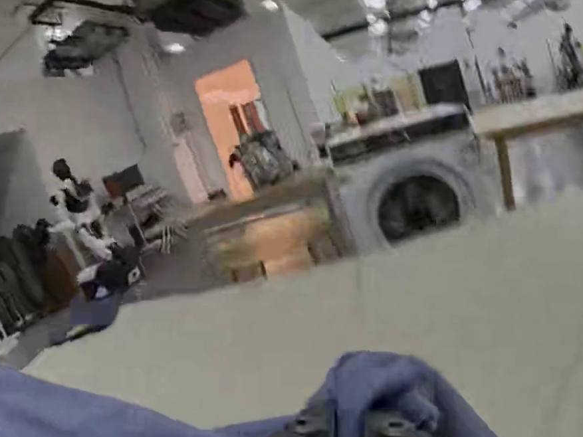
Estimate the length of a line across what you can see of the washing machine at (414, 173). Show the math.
Real size: about 60.7 cm
Edge pixels: (340, 197), (480, 153)
Size in the image = sqrt((480 - 340)^2 + (197 - 153)^2) = 147 px
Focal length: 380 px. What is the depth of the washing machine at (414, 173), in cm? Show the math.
Depth = focal length * real size / size in the image = 380 * 60.7 / 147 = 156.9 cm
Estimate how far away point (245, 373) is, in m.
0.678
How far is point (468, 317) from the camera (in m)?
0.636
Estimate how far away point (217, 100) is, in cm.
648.5
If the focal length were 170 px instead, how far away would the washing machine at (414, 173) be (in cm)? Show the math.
Depth = focal length * real size / size in the image = 170 * 60.7 / 147 = 70.2 cm
